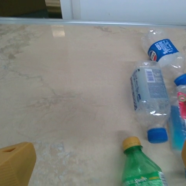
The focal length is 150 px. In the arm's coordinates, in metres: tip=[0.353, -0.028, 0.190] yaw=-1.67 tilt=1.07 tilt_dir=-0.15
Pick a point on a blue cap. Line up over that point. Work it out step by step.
Blue cap: at (157, 135)
Going straight down, the gripper lands at: (96, 177)
Offset right in the image ≈ 0.096 m
Offset up in the image ≈ 0.058 m
Image right, in the arm's axes = (cos(yaw), sin(yaw)) = (cos(-1.67), sin(-1.67)) = (-0.099, -0.995)
Image up, in the arm's axes = (-sin(yaw), cos(yaw)) = (0.995, -0.099)
Move = offset right · image right + offset up · image up = 0.096 · (-0.099, -0.995) + 0.058 · (0.995, -0.099) = (0.048, -0.101) m
Goal = tip + move = (0.353, -0.028) + (0.048, -0.101) = (0.401, -0.129) m
Length of the move = √(0.048² + (-0.101)²) = 0.112 m
Lined up before the move (within 0.02 m)? 0.112 ≥ 0.02, so no
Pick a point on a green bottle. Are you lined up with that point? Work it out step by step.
Green bottle: at (142, 170)
Going straight down, the gripper lands at: (96, 177)
Offset right in the image ≈ 0.061 m
Offset up in the image ≈ 0.004 m
Image right, in the arm's axes = (cos(yaw), sin(yaw)) = (cos(-1.67), sin(-1.67)) = (-0.099, -0.995)
Image up, in the arm's axes = (-sin(yaw), cos(yaw)) = (0.995, -0.099)
Move = offset right · image right + offset up · image up = 0.061 · (-0.099, -0.995) + 0.004 · (0.995, -0.099) = (-0.002, -0.061) m
Goal = tip + move = (0.353, -0.028) + (-0.002, -0.061) = (0.351, -0.089) m
Length of the move = √((-0.002)² + (-0.061)²) = 0.061 m
Lined up (within 0.02 m)? 0.061 ≥ 0.02, so no
